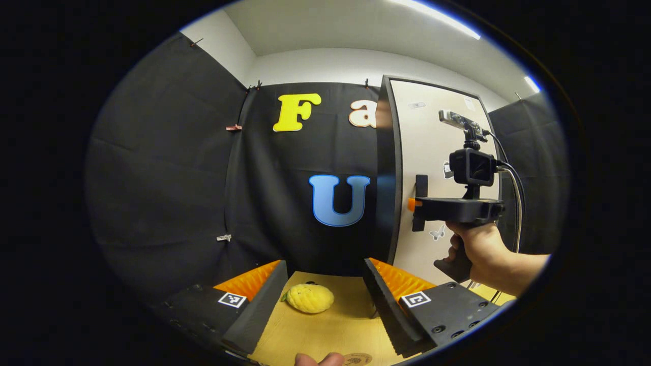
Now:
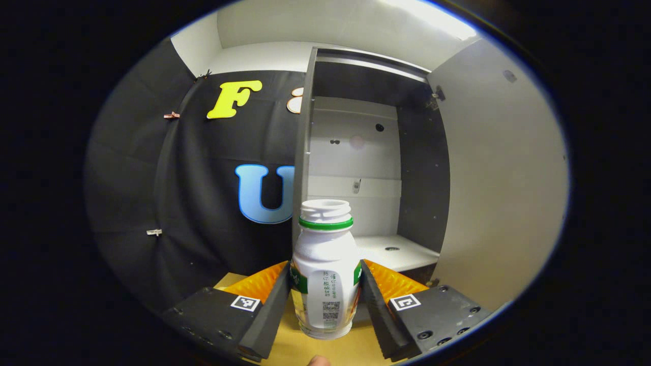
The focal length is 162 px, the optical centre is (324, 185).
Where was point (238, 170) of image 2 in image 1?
[311, 179]
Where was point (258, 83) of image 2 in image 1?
[317, 96]
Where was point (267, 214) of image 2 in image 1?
[339, 218]
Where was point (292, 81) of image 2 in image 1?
[348, 94]
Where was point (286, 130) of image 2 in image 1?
[352, 142]
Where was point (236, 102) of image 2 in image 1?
[300, 116]
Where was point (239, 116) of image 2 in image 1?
[305, 129]
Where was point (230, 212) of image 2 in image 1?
[304, 218]
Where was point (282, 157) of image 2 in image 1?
[351, 168]
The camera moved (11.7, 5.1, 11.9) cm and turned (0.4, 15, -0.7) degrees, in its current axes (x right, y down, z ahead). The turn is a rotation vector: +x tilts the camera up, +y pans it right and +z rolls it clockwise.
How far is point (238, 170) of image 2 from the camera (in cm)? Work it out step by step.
Same point in image 1: (311, 179)
Lens distortion: too large to triangulate
Depth by eye ≈ 66.6 cm
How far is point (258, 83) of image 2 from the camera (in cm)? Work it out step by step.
Same point in image 1: (317, 96)
Lens distortion: too large to triangulate
Depth by eye ≈ 71.6 cm
